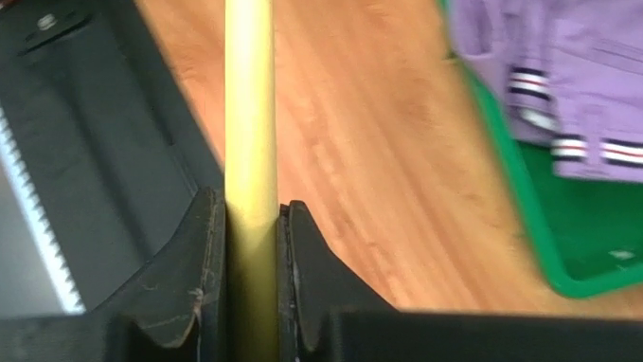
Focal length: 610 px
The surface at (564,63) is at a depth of 18 inches.
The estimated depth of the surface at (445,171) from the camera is 19 inches.
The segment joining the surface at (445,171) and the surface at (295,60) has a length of 6 inches.
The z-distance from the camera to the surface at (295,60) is 20 inches.
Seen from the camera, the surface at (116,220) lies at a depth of 19 inches.
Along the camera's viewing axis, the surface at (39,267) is 19 inches out.
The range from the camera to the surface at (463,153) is 19 inches.
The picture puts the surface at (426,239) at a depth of 19 inches.
